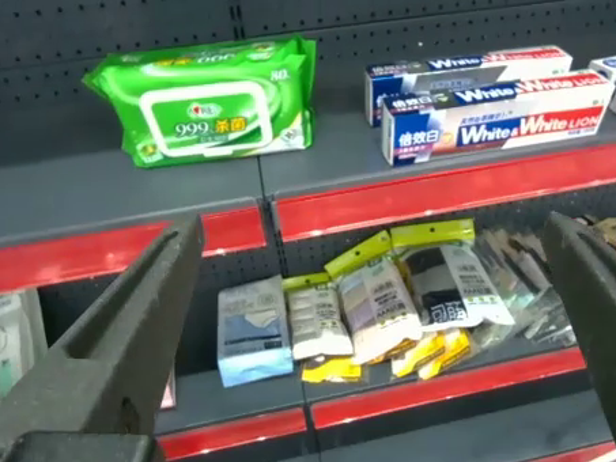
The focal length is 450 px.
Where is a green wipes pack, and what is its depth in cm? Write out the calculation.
Location: (208, 101)
Opposite edges: (117, 112), (310, 91)
Size in pixels = √((310 − 117)² + (112 − 91)²) = 194 px
Actual size ≈ 18.4 cm
Distance = focal length × actual size ÷ size in pixels = 450 × 18.4 ÷ 194 = 42.7 cm
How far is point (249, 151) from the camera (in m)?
0.47
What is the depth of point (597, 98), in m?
0.43
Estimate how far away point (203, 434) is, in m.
0.70
